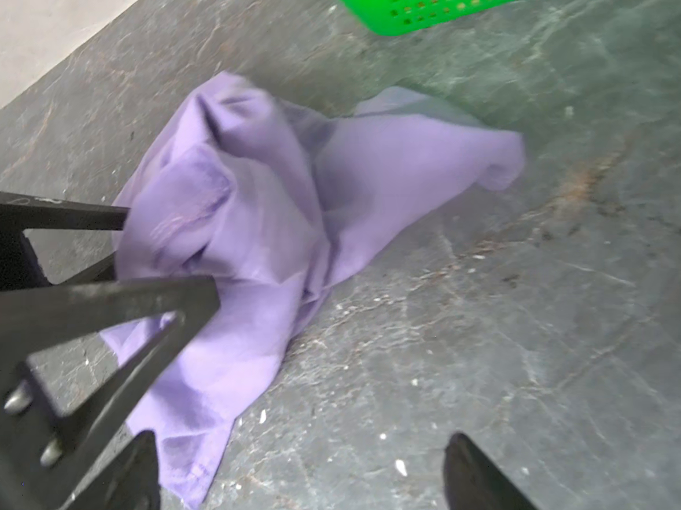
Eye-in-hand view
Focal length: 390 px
> distance from fingertips to the shirt at (281, 216) (centimetres)?
8.8
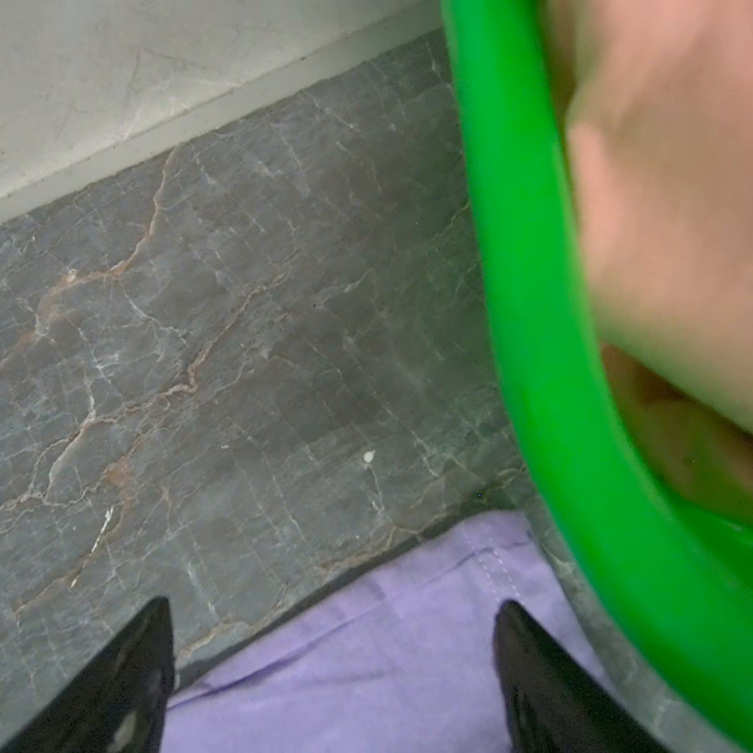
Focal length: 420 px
> distance from fingertips to the loose hem at (346, 664) (centimetres)?
7.1
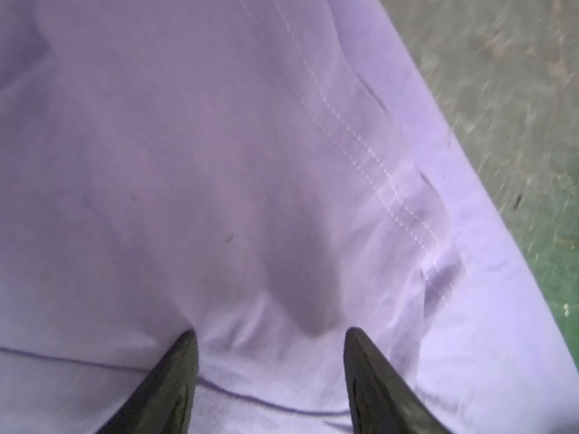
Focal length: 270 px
> distance from fingertips to the cloth at (179, 156) (centimetres)?
7.1
